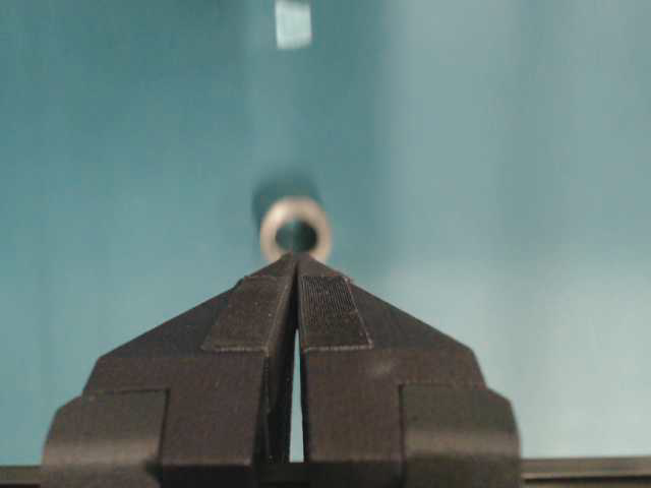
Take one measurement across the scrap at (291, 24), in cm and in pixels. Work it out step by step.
Actual size ≈ 1.2 cm
Endpoints: (275, 24), (311, 24)
Size in the image = 311 - 275 = 36 px
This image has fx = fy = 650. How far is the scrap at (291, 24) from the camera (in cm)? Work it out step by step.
Depth = focal length * actual size / size in the image = 650 * 1.2 / 36 = 21.7 cm
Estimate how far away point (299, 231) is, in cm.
21.5
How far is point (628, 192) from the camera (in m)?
0.22
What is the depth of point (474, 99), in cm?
21.5
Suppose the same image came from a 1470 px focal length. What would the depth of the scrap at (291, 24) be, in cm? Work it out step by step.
Depth = focal length * actual size / size in the image = 1470 * 1.2 / 36 = 49.0 cm
